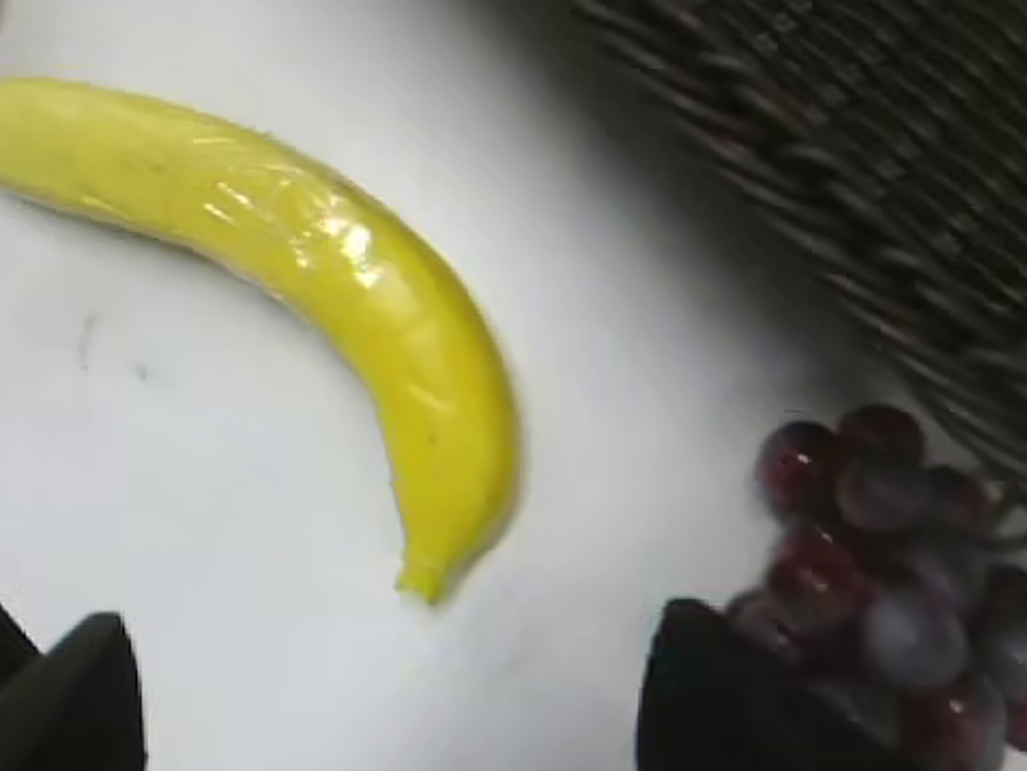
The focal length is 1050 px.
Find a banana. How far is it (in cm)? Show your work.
Position in the image: (314, 235)
Edges: (70, 82), (511, 512)
Span in pixels = √((511 - 70)² + (512 - 82)²) = 616 px
Actual span ≈ 14.6 cm
Distance from the camera = focal length × actual span / span in pixels = 1050 × 14.6 / 616 = 24.9 cm
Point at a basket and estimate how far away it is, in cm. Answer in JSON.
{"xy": [916, 172], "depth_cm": 23.8}
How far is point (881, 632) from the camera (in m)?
0.186
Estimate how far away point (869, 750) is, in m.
0.089
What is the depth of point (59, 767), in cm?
9.5
